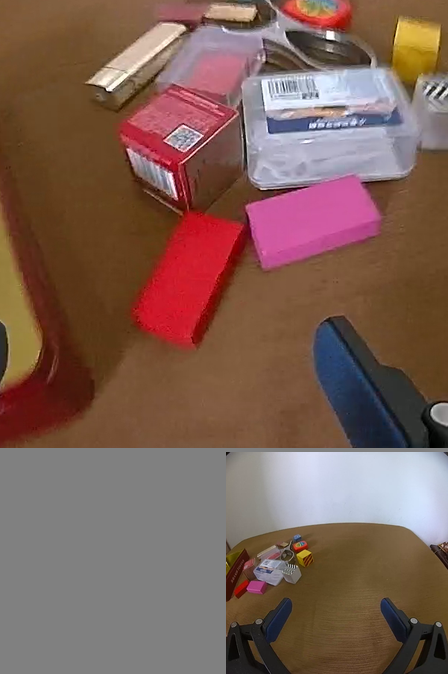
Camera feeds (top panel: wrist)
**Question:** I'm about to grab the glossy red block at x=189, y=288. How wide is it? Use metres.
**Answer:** My estimate is 0.031 metres.

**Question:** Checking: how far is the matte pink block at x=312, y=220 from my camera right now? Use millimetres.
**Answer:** Somewhere near 202 millimetres.

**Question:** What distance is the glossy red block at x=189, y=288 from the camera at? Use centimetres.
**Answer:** Around 18.9 centimetres.

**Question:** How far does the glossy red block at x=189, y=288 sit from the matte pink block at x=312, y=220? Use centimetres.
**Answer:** ~6.4 centimetres

